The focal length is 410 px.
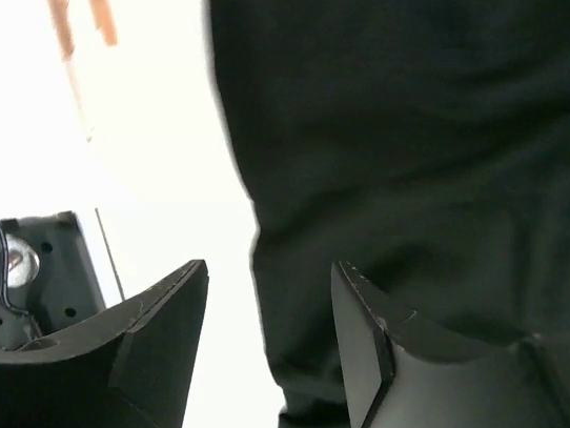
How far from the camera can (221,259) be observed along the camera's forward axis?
0.218 meters

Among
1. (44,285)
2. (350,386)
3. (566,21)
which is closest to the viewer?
(350,386)

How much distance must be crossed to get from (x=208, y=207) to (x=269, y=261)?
0.043m

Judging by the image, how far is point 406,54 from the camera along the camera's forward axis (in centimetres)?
18.2

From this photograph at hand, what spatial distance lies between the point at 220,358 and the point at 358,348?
0.160 metres

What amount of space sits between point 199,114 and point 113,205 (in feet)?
0.208

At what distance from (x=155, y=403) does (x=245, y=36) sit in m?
0.147

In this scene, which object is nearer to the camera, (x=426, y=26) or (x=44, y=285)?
(x=426, y=26)

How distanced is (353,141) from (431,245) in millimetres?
73

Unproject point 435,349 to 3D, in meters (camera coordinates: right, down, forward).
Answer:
(0.026, 0.023, 0.069)

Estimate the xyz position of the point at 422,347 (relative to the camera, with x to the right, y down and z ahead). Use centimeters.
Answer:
(2.4, 2.3, 7.0)

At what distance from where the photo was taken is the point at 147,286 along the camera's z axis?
22.2 cm

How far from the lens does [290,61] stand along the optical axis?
18.2 cm

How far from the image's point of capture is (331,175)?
0.201 metres

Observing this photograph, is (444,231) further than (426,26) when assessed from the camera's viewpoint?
Yes

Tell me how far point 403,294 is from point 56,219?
0.183m

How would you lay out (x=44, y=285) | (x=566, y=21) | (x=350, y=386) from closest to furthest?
(x=350, y=386) < (x=566, y=21) < (x=44, y=285)

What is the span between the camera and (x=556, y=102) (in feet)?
0.624

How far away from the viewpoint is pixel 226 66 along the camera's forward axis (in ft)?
0.598

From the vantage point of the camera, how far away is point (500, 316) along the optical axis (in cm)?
22.6

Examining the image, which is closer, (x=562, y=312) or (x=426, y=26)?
(x=426, y=26)

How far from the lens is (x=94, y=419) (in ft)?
0.208

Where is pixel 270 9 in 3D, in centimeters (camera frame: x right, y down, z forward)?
(-0.6, -8.6, 17.4)
